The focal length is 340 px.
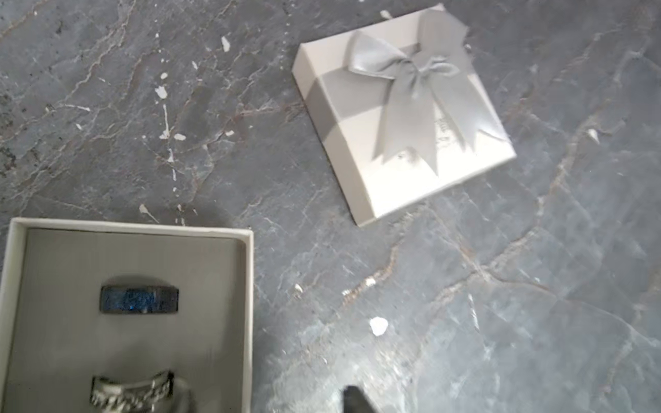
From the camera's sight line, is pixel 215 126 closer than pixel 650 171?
Yes

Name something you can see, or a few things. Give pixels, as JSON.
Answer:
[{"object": "box", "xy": [118, 228]}]

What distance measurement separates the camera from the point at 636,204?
0.686ft

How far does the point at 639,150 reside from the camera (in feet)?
0.72

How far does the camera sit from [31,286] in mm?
106

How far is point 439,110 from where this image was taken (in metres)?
0.16

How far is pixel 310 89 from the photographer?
0.15 metres

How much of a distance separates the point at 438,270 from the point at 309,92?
0.09 m

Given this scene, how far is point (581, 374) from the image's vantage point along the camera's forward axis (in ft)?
0.58

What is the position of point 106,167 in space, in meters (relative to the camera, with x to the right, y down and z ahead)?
(-0.089, -0.015, 0.124)

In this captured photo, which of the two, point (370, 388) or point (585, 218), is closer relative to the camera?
point (370, 388)

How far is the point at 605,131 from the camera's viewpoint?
8.45 inches

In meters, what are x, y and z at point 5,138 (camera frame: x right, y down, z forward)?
(-0.124, -0.025, 0.113)

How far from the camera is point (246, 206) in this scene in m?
0.14

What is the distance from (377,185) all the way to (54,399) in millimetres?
138

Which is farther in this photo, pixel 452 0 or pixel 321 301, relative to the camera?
pixel 452 0

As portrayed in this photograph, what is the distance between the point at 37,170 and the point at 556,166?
0.780 feet

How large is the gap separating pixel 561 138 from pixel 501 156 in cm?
6.1
